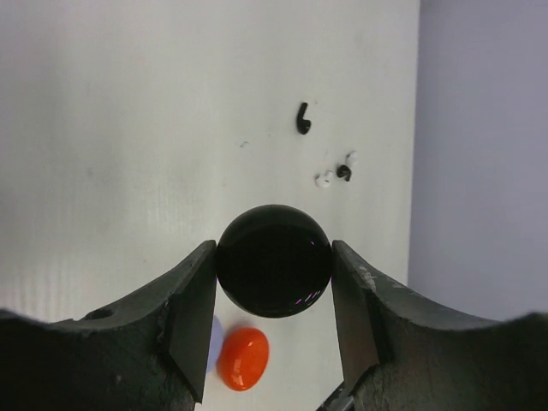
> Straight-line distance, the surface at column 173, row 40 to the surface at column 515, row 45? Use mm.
681 mm
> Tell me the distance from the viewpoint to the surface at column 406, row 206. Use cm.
65.2 cm
